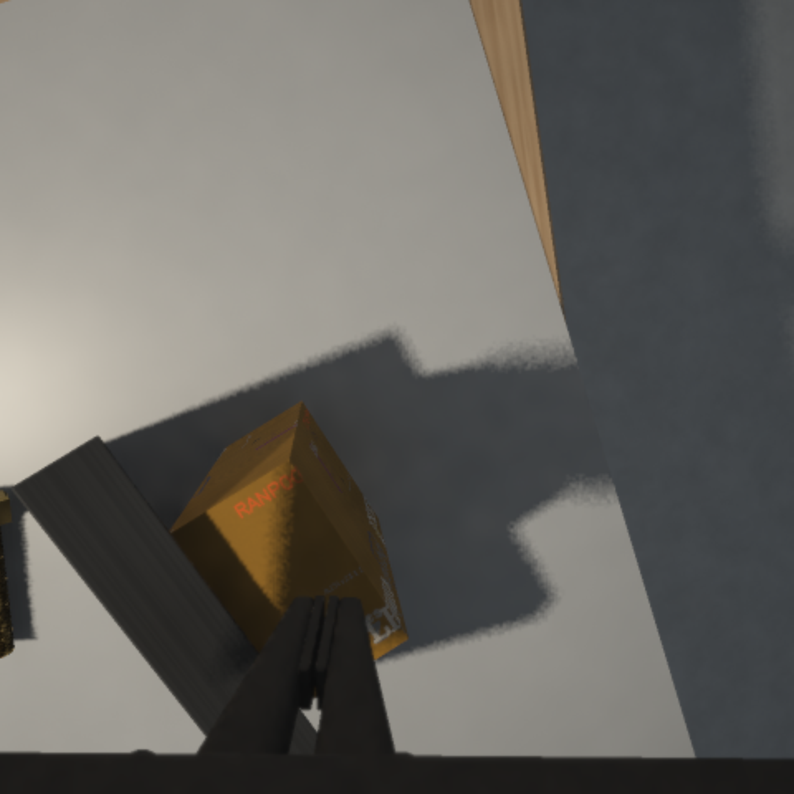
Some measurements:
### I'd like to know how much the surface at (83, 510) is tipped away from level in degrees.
29

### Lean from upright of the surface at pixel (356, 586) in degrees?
90

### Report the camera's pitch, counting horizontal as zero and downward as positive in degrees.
79

